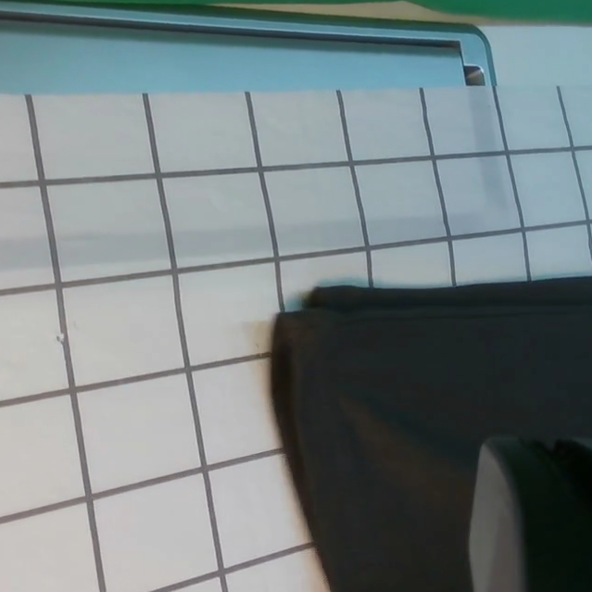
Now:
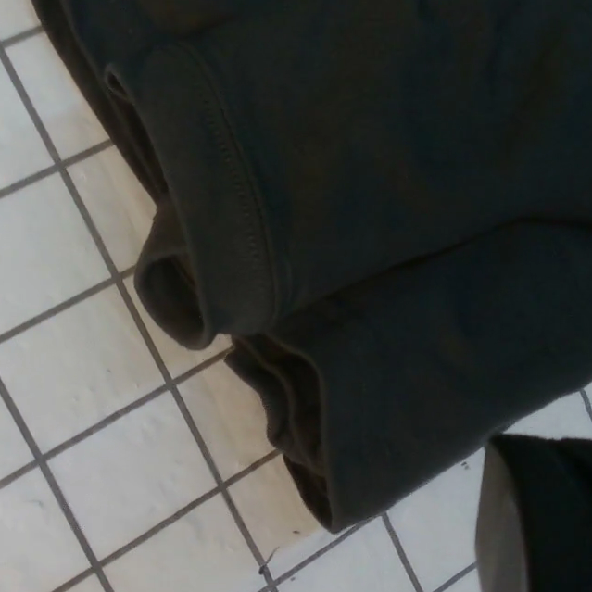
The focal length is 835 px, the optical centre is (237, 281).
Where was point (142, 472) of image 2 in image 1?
out of view
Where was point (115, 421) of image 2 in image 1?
out of view
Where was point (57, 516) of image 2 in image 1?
out of view
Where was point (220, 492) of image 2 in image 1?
out of view
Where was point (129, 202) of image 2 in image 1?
out of view
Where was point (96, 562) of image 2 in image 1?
out of view
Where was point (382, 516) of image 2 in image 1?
out of view
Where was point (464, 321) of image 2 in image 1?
out of view
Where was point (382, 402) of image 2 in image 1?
out of view
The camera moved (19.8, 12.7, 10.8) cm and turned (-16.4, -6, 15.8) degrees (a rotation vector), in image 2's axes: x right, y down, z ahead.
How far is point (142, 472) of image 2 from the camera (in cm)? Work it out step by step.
Match in image 1: out of view, so can't triangulate
Estimated depth ≈ 27.4 cm
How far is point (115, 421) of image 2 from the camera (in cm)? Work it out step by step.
Match in image 1: out of view, so can't triangulate
Estimated depth ≈ 27.0 cm
